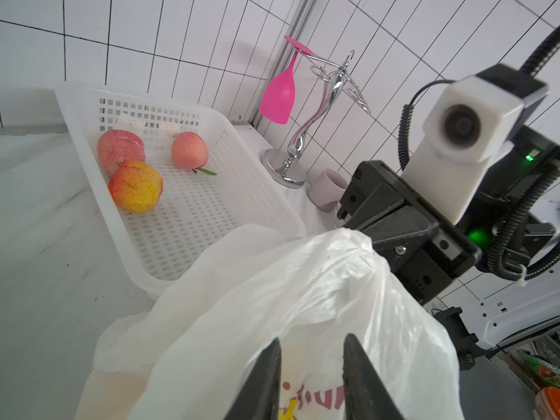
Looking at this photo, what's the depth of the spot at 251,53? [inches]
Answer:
I'd estimate 25.9 in.
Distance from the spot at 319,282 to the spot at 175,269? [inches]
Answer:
I'd say 12.5 in.
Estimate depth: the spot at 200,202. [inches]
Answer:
Maybe 18.8 in.
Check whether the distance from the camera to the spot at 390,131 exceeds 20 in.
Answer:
yes
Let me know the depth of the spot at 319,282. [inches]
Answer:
Somewhere near 4.0 in.
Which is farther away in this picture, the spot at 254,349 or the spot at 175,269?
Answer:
I think the spot at 175,269.
